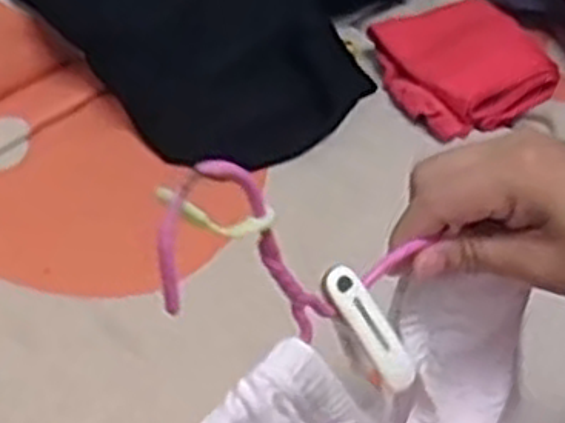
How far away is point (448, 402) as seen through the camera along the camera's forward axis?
1.706ft

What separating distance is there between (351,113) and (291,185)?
9.7 cm

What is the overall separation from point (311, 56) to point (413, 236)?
1.459ft

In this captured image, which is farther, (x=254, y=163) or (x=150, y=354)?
(x=254, y=163)

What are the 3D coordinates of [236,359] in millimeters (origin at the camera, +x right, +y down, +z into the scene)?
(-33, 106, 743)

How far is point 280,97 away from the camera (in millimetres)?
864

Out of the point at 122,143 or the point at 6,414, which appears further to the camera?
the point at 122,143

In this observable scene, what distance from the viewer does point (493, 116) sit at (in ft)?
2.750

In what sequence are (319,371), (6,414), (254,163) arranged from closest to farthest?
(319,371) → (6,414) → (254,163)

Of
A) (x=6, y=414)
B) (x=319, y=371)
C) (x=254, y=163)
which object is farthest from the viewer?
(x=254, y=163)

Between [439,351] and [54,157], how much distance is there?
0.472m

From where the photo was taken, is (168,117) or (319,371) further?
(168,117)

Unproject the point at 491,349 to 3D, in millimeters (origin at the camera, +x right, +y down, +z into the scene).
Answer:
(106, 70, 521)

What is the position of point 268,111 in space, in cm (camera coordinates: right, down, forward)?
(-1.1, -8.2, 86.3)

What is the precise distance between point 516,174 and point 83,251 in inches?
18.97

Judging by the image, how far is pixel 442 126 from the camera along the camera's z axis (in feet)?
2.742

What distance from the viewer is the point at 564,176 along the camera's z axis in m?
0.436

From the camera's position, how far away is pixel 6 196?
2.874 feet

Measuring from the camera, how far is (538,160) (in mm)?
436

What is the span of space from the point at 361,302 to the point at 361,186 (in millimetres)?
406

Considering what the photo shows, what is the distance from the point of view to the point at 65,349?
74.3cm

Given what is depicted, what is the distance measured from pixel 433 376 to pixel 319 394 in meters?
0.105

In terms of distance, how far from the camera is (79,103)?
906 millimetres
